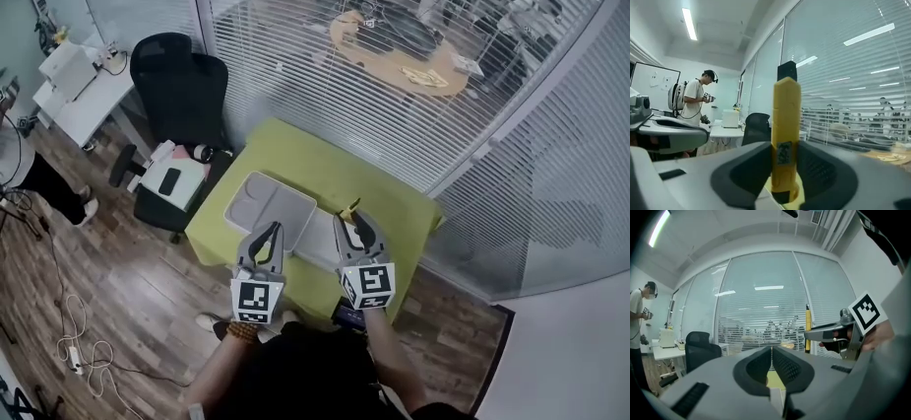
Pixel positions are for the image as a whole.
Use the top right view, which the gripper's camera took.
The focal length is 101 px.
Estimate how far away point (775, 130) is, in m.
0.096
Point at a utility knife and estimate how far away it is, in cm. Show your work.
Position in the image: (786, 136)
Edges: (771, 132), (799, 133)
Size in pixels = √((799 − 771)² + (133 − 132)²) = 28 px
Actual size ≈ 2.7 cm
Distance = focal length × actual size / size in pixels = 101 × 2.7 / 28 = 9.7 cm
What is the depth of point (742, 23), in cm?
232.1
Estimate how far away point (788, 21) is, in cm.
106.6
